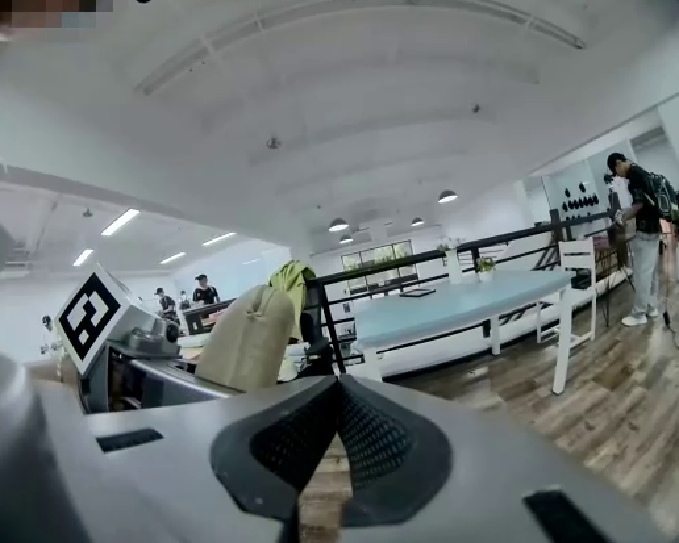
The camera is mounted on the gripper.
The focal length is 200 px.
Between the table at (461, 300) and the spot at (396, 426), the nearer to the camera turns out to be the spot at (396, 426).
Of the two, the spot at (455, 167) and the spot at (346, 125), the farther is the spot at (455, 167).
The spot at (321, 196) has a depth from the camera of 5.42 m.
